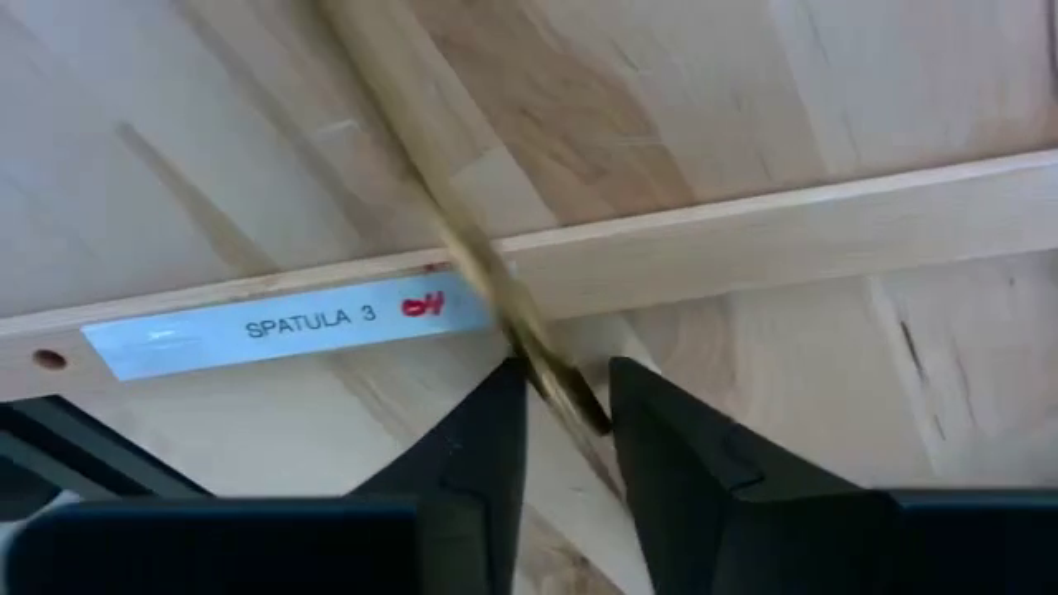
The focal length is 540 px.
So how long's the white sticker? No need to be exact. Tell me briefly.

End to end, the white sticker spans about 68 millimetres.

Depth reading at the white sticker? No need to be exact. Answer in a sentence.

The white sticker appears at a camera distance of 91 millimetres.

